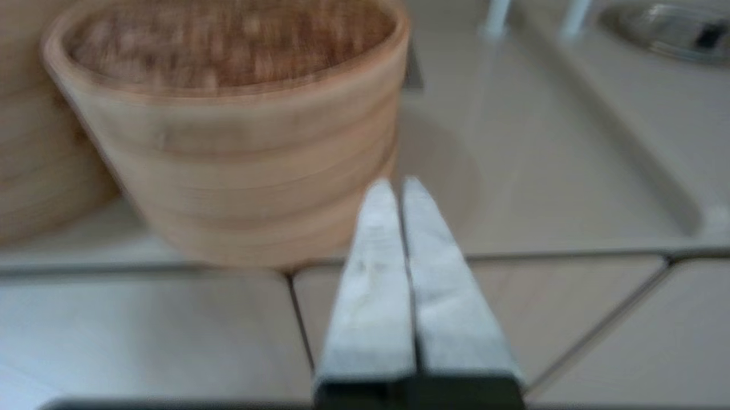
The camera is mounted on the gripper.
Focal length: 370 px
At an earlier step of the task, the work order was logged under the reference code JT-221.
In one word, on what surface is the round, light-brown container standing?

Countertop

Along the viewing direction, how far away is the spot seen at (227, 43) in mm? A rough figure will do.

275 millimeters

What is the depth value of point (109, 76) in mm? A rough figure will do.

256 millimeters

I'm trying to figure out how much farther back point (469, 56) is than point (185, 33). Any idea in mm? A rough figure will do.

342 millimeters

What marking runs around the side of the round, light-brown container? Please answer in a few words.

Horizontal bands

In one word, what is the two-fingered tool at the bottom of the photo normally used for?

Gripping

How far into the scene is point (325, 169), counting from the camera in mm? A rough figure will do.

290 millimeters

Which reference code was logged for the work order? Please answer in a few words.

Reference code JT-221

